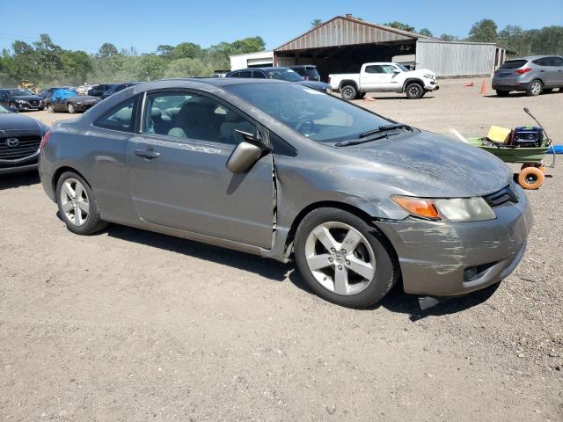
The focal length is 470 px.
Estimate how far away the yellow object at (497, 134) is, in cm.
661.7
